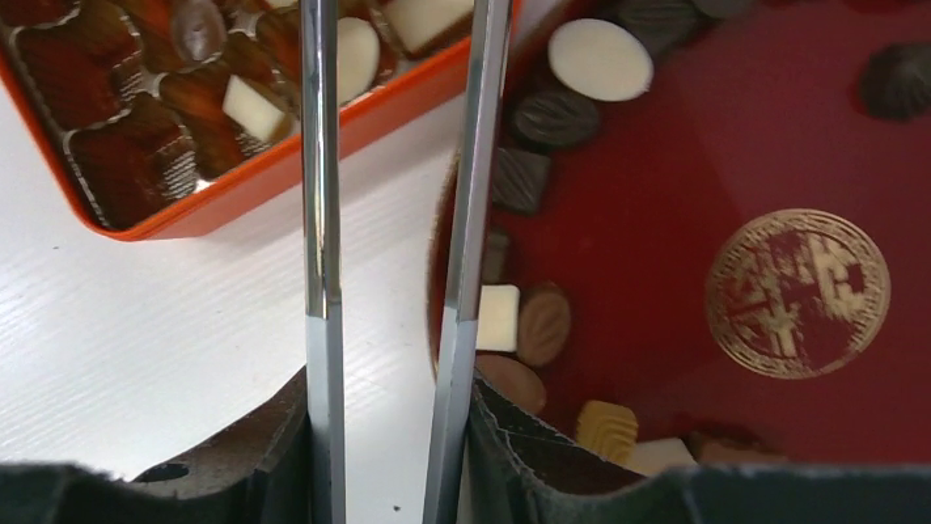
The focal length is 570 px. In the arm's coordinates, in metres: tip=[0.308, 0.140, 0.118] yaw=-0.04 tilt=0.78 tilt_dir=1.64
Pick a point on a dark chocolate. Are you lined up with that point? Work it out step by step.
Dark chocolate: pixel (909, 72)
Spot straight below the gripper: (417, 310)
Gap right in the picture ≈ 0.181 m
Gap up in the picture ≈ 0.093 m
Picture right, in the arm's axes = (cos(yaw), sin(yaw)) = (cos(-0.04), sin(-0.04)) = (0.999, -0.040)
Picture up, in the arm's axes = (-sin(yaw), cos(yaw)) = (0.040, 0.999)
Move = gap right × picture right + gap up × picture up = 0.181 × (0.999, -0.040) + 0.093 × (0.040, 0.999) = (0.185, 0.086) m
Target = tip + move = (0.308, 0.140) + (0.185, 0.086) = (0.493, 0.226) m
Length of the move = √(0.185² + 0.086²) = 0.204 m
Lined up (within 0.02 m)? 0.204 ≥ 0.02, so no
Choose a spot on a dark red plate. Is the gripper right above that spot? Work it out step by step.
Dark red plate: pixel (739, 233)
Spot straight below the gripper: (417, 310)
Gap right in the picture ≈ 0.133 m
Gap up in the picture ≈ 0.035 m
Picture right, in the arm's axes = (cos(yaw), sin(yaw)) = (cos(-0.04), sin(-0.04)) = (0.999, -0.040)
Picture up, in the arm's axes = (-sin(yaw), cos(yaw)) = (0.040, 0.999)
Move = gap right × picture right + gap up × picture up = 0.133 × (0.999, -0.040) + 0.035 × (0.040, 0.999) = (0.134, 0.030) m
Target = tip + move = (0.308, 0.140) + (0.134, 0.030) = (0.442, 0.170) m
Length of the move = √(0.134² + 0.030²) = 0.137 m
Lined up (within 0.02 m)? 0.137 ≥ 0.02, so no
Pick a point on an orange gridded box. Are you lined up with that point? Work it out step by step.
Orange gridded box: pixel (160, 168)
Spot straight below the gripper: (417, 310)
Gap right in the picture ≈ -0.119 m
Gap up in the picture ≈ 0.064 m
Picture right, in the arm's axes = (cos(yaw), sin(yaw)) = (cos(-0.04), sin(-0.04)) = (0.999, -0.040)
Picture up, in the arm's axes = (-sin(yaw), cos(yaw)) = (0.040, 0.999)
Move = gap right × picture right + gap up × picture up = -0.119 × (0.999, -0.040) + 0.064 × (0.040, 0.999) = (-0.116, 0.069) m
Target = tip + move = (0.308, 0.140) + (-0.116, 0.069) = (0.192, 0.209) m
Length of the move = √((-0.116)² + 0.069²) = 0.135 m
Lined up (within 0.02 m)? 0.135 ≥ 0.02, so no
